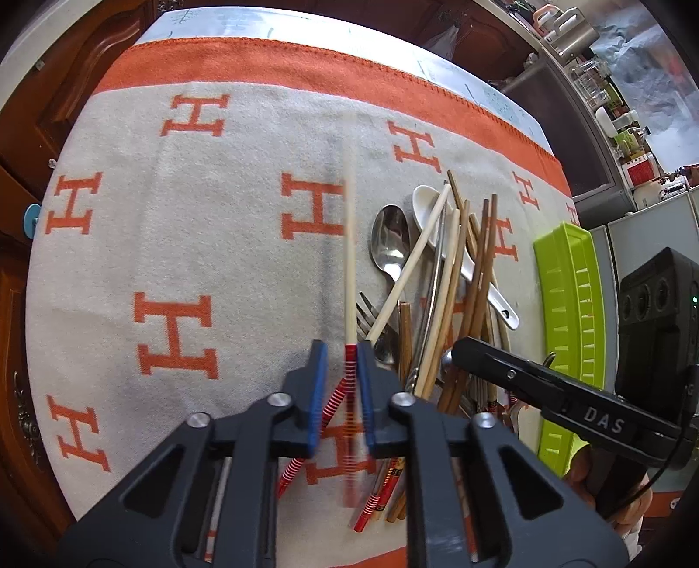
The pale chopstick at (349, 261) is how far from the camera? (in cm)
15.7 centimetres

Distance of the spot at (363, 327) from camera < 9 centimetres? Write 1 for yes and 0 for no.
0

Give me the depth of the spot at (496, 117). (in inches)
10.9 inches

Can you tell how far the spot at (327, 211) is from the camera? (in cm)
16.2 centimetres

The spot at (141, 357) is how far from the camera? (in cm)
10.9 centimetres

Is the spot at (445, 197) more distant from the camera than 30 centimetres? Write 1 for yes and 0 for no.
0

